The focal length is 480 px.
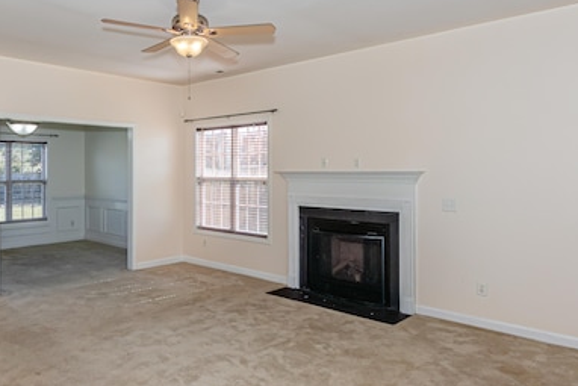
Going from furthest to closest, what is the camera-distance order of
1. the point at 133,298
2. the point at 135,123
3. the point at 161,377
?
the point at 135,123
the point at 133,298
the point at 161,377

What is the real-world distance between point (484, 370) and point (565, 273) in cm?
120

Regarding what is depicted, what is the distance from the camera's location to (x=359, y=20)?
4247 mm

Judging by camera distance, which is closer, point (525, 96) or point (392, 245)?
point (525, 96)

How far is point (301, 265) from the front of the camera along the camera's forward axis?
5866 mm

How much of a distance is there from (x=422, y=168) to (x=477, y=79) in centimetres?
96

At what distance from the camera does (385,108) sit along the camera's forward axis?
206 inches

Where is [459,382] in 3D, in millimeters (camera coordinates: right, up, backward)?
(1123, -1276, -3543)

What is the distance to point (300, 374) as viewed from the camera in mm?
3493

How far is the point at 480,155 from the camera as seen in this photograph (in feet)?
15.4

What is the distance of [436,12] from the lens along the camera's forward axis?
415 cm

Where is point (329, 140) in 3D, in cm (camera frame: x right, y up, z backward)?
(44, 62, -567)

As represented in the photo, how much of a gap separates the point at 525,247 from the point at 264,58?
126 inches

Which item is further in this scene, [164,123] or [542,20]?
[164,123]

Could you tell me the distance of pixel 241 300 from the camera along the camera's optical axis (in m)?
5.31

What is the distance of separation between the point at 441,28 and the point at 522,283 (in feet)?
7.81

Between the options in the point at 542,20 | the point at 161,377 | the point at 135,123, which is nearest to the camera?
the point at 161,377

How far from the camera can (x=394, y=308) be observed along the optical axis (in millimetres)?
5188

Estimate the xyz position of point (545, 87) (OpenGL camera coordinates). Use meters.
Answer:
(2.09, 0.89, -4.34)

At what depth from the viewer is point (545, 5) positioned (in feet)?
13.5

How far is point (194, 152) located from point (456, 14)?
409 centimetres

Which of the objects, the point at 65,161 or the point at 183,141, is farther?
the point at 65,161

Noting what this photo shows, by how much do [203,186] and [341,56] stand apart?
2.82 metres
